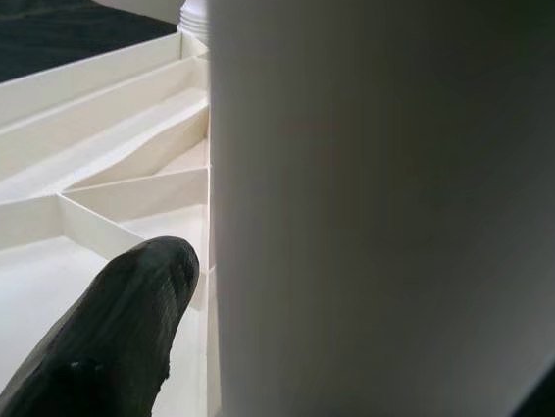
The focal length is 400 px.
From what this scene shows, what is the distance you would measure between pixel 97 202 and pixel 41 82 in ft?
0.48

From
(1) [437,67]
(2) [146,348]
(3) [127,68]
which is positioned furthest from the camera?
(3) [127,68]

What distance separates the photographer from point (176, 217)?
0.887 ft

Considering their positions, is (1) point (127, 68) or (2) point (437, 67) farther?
(1) point (127, 68)

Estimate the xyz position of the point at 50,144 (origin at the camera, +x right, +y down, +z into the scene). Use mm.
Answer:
(-166, -47, 287)

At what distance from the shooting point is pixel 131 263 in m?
0.08

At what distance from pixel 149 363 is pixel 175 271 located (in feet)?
0.07

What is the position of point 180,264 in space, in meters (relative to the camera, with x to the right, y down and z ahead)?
(-0.021, 0.012, 0.086)

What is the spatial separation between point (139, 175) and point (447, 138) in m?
0.27

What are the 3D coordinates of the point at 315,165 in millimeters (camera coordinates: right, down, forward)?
(4, -5, 44)

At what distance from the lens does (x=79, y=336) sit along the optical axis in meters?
0.06

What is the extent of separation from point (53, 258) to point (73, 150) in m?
0.10

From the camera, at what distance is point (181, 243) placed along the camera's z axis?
97 mm

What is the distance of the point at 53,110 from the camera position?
0.32 metres

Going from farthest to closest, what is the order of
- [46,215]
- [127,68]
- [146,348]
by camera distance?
[127,68] → [46,215] → [146,348]

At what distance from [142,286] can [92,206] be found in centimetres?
20.2

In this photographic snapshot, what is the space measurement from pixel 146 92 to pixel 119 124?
0.07m

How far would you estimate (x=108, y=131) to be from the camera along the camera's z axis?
32.2 cm

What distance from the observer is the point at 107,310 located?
0.217 ft

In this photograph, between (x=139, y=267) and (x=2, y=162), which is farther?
(x=2, y=162)

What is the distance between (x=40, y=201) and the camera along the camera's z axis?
23.4 centimetres

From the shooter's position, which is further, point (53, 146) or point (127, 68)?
point (127, 68)

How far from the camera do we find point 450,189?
4.6 centimetres
